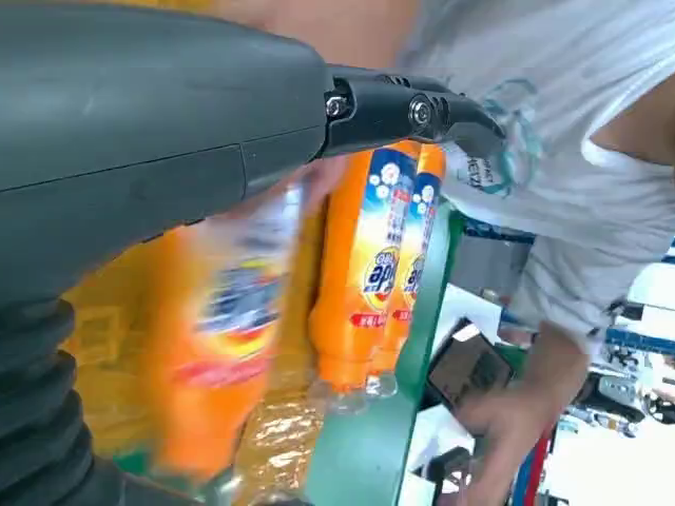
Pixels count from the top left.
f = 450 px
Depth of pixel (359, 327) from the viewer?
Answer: Roughly 42.4 cm from the viewpoint.
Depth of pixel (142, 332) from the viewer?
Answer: Roughly 31.6 cm from the viewpoint.
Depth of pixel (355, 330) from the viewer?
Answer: Roughly 42.4 cm from the viewpoint.
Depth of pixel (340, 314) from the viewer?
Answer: Roughly 42.4 cm from the viewpoint.
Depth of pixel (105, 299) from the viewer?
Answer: Roughly 29.1 cm from the viewpoint.
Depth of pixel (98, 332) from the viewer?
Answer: Roughly 29.0 cm from the viewpoint.
